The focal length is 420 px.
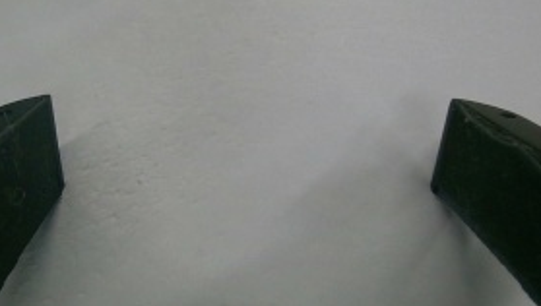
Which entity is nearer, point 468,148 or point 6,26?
point 468,148

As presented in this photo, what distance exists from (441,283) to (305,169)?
0.04 m

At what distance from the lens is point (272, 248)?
0.10 metres

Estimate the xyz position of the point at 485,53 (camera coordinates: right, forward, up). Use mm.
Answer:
(59, 123, 28)

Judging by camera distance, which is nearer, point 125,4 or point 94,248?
point 94,248

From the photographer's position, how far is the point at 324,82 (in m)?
0.11

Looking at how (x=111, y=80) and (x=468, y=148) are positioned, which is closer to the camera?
(x=468, y=148)

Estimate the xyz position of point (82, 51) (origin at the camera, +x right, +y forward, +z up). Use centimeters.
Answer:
(-5.0, 10.6, 2.7)

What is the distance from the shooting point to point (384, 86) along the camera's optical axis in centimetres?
11.4

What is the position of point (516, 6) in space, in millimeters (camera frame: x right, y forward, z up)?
(72, 131, 44)

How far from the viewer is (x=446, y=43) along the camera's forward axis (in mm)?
122

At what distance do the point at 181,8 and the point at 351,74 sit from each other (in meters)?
0.05

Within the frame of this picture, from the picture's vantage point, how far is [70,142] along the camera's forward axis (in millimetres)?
97

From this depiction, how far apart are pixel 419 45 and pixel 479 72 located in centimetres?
1.7

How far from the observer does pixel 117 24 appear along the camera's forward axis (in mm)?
110

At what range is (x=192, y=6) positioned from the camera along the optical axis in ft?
0.38

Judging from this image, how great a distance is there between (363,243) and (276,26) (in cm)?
6.2

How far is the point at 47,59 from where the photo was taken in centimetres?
10.4

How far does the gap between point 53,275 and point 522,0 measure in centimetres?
14.8

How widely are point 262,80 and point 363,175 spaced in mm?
35

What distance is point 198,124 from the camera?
10.3 centimetres
